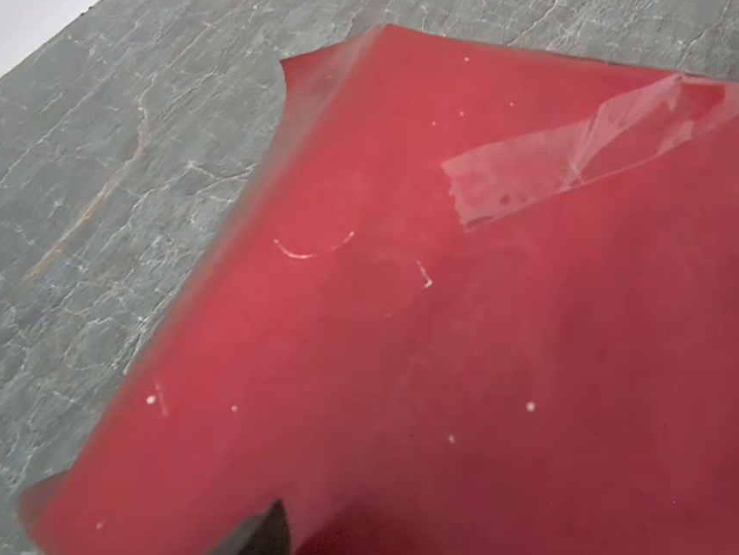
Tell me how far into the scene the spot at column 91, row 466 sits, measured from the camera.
13.9 centimetres
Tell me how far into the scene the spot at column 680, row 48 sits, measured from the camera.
20.5 centimetres
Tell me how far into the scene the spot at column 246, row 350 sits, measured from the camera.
13.1 centimetres
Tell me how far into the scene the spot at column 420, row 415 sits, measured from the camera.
10.3 centimetres
